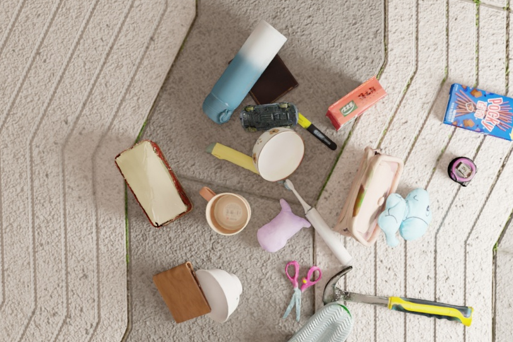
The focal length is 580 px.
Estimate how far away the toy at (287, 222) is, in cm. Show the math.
Edge pixels: (294, 213), (262, 248)
True span parallel to the image plane ~ 9.8 cm
Span in the image = sqrt((294 - 262)**2 + (248 - 213)**2) = 47 px
Depth = focal length * true span / span in the image = 580 * 9.8 / 47 = 120.9 cm
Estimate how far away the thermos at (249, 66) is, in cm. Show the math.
Edge pixels: (274, 28), (209, 118)
True span parallel to the image plane ~ 22.3 cm
Span in the image = sqrt((274 - 209)**2 + (118 - 28)**2) = 111 px
Depth = focal length * true span / span in the image = 580 * 22.3 / 111 = 116.5 cm
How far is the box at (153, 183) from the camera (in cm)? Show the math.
Edge pixels: (131, 147), (174, 220)
True span parallel to the image plane ~ 17.2 cm
Span in the image = sqrt((174 - 131)**2 + (220 - 147)**2) = 85 px
Depth = focal length * true span / span in the image = 580 * 17.2 / 85 = 117.4 cm
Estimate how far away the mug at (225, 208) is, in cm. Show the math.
Edge pixels: (205, 211), (251, 211)
True span parallel to the image plane ~ 9.2 cm
Span in the image = 251 - 205 = 46 px
Depth = focal length * true span / span in the image = 580 * 9.2 / 46 = 116.0 cm
